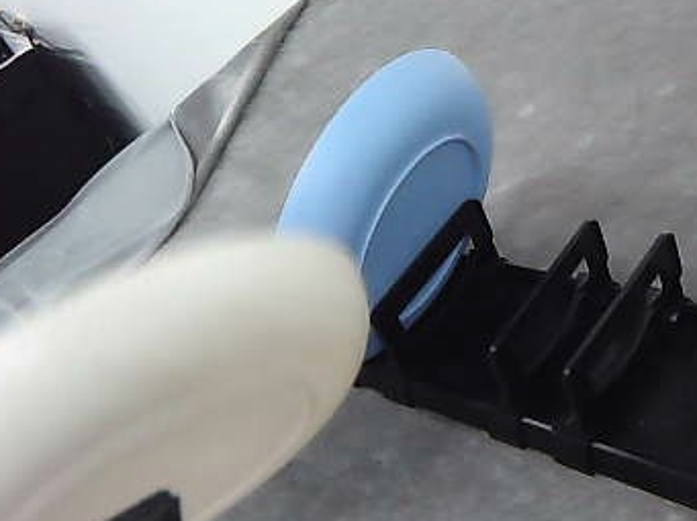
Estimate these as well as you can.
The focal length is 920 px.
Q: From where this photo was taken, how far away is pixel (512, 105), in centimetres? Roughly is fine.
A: Depth: 77cm.
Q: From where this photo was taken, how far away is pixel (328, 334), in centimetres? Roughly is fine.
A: Depth: 37cm.
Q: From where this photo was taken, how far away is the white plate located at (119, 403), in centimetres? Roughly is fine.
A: Depth: 31cm.
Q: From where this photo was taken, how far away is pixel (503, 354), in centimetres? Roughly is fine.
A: Depth: 47cm.
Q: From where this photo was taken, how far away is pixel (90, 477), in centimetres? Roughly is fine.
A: Depth: 32cm.
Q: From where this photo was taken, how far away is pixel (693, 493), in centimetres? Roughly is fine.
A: Depth: 42cm.
